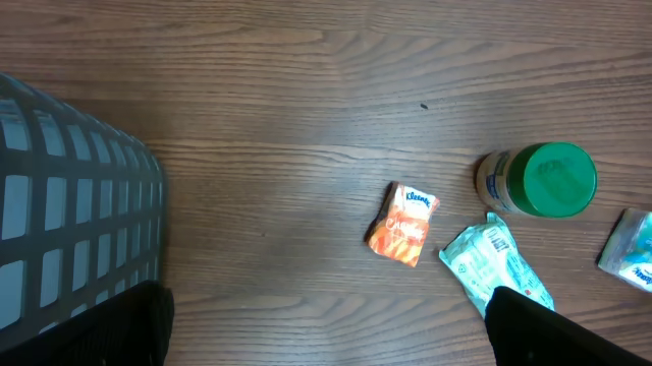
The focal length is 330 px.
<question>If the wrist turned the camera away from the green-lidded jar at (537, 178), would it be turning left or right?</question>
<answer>left</answer>
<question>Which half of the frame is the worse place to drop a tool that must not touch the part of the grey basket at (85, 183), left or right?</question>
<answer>left</answer>
